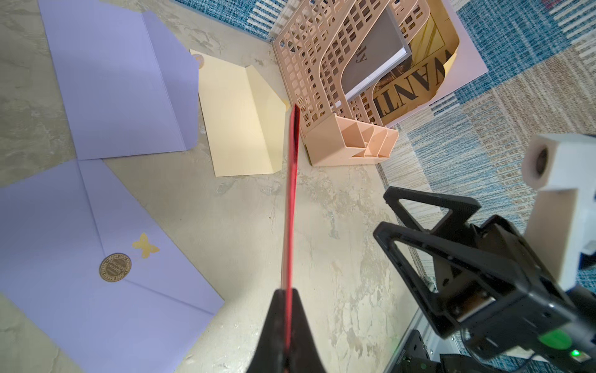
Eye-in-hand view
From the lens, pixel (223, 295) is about 25.9 cm away.
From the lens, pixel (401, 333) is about 45.7 cm away.
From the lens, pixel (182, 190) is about 27.0 cm away.
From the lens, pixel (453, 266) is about 16.0 cm away.
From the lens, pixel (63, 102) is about 22.3 cm away.
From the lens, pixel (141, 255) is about 22.1 cm away.
